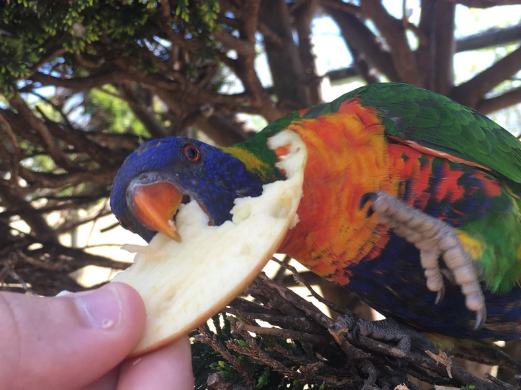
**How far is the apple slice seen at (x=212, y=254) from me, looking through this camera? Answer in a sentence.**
The camera's distance to the apple slice seen at (x=212, y=254) comes out to 15.0 centimeters.

